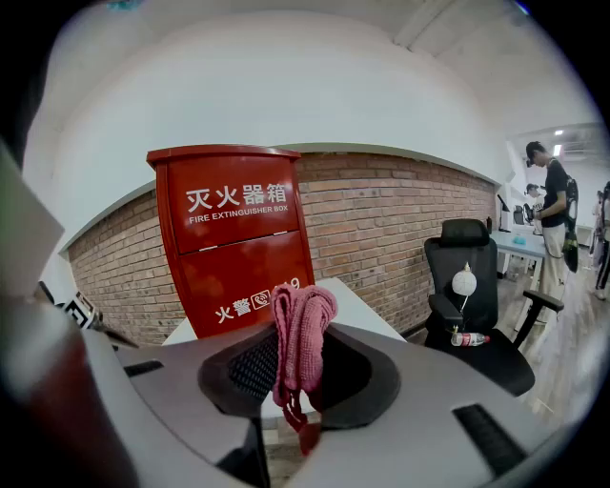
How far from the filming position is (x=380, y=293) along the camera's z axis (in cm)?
88.7

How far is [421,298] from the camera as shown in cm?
97.6

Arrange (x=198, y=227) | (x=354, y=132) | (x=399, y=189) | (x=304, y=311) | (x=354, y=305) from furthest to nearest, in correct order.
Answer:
(x=399, y=189), (x=354, y=132), (x=354, y=305), (x=198, y=227), (x=304, y=311)

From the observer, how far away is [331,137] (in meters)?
0.559

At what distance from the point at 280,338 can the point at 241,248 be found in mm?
252

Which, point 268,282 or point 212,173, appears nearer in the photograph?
point 212,173

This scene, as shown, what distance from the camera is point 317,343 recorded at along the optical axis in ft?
0.257

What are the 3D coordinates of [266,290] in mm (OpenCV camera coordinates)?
(-88, 100, 335)

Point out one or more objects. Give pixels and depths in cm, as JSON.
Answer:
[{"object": "box", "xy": [238, 238], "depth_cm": 29.4}, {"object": "cloth", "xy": [302, 320], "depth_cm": 8.6}]

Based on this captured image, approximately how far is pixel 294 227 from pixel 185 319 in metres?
0.685

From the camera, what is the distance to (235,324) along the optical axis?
0.948 ft

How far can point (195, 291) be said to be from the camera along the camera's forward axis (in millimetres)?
243

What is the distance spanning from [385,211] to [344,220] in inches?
11.41

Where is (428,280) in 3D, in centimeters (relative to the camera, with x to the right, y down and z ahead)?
(104.0, 26.4, 95.6)

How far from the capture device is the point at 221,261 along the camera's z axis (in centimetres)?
27.4

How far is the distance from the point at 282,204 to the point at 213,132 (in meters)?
0.562

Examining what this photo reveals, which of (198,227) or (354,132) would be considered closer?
(198,227)

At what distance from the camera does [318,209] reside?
74.1 centimetres
